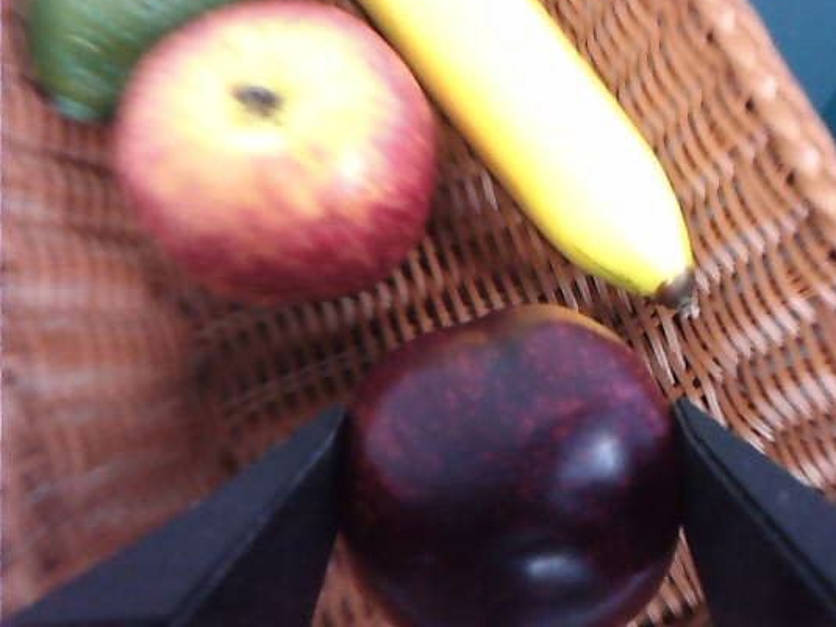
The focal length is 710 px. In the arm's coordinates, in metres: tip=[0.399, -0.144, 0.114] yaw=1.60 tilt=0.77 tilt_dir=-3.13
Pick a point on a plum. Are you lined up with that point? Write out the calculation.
Plum: at (514, 463)
Spot straight below the gripper: (517, 423)
Offset right in the picture: about -0.001 m
Offset up in the picture: about -0.009 m
Picture right, in the arm's axes = (cos(yaw), sin(yaw)) = (cos(1.60), sin(1.60)) = (-0.029, 1.000)
Picture up, in the arm's axes = (-sin(yaw), cos(yaw)) = (-1.000, -0.029)
Move = offset right * picture right + offset up * picture up = -0.001 * (-0.029, 1.000) + (-0.009) * (-1.000, -0.029) = (0.009, -0.001) m
Target = tip + move = (0.399, -0.144) + (0.009, -0.001) = (0.408, -0.145) m
Distance to move = sqrt(0.009^2 + (-0.001)^2) = 0.009 m
Lined up (within 0.02 m)? 0.009 < 0.02, so yes
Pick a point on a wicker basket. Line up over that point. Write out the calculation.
Wicker basket: at (782, 269)
Spot straight below the gripper: (517, 423)
Offset right in the picture: about 0.065 m
Offset up in the picture: about 0.043 m
Picture right, in the arm's axes = (cos(yaw), sin(yaw)) = (cos(1.60), sin(1.60)) = (-0.029, 1.000)
Picture up, in the arm's axes = (-sin(yaw), cos(yaw)) = (-1.000, -0.029)
Move = offset right * picture right + offset up * picture up = 0.065 * (-0.029, 1.000) + 0.043 * (-1.000, -0.029) = (-0.045, 0.064) m
Target = tip + move = (0.399, -0.144) + (-0.045, 0.064) = (0.354, -0.080) m
Distance to move = sqrt((-0.045)^2 + 0.064^2) = 0.078 m
Lined up before the move (within 0.02 m)? 0.078 >= 0.02, so no
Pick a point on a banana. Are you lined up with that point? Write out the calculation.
Banana: at (500, 96)
Spot straight below the gripper: (517, 423)
Offset right in the picture: about -0.003 m
Offset up in the picture: about 0.088 m
Picture right, in the arm's axes = (cos(yaw), sin(yaw)) = (cos(1.60), sin(1.60)) = (-0.029, 1.000)
Picture up, in the arm's axes = (-sin(yaw), cos(yaw)) = (-1.000, -0.029)
Move = offset right * picture right + offset up * picture up = -0.003 * (-0.029, 1.000) + 0.088 * (-1.000, -0.029) = (-0.088, -0.006) m
Target = tip + move = (0.399, -0.144) + (-0.088, -0.006) = (0.311, -0.150) m
Distance to move = sqrt((-0.088)^2 + (-0.006)^2) = 0.088 m
Lined up (within 0.02 m)? 0.088 >= 0.02, so no
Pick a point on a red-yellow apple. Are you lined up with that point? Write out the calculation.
Red-yellow apple: at (274, 143)
Spot straight below the gripper: (517, 423)
Offset right in the picture: about -0.049 m
Offset up in the picture: about 0.056 m
Picture right, in the arm's axes = (cos(yaw), sin(yaw)) = (cos(1.60), sin(1.60)) = (-0.029, 1.000)
Picture up, in the arm's axes = (-sin(yaw), cos(yaw)) = (-1.000, -0.029)
Move = offset right * picture right + offset up * picture up = -0.049 * (-0.029, 1.000) + 0.056 * (-1.000, -0.029) = (-0.055, -0.051) m
Target = tip + move = (0.399, -0.144) + (-0.055, -0.051) = (0.344, -0.195) m
Distance to move = sqrt((-0.055)^2 + (-0.051)^2) = 0.075 m
Lined up (within 0.02 m)? 0.075 >= 0.02, so no
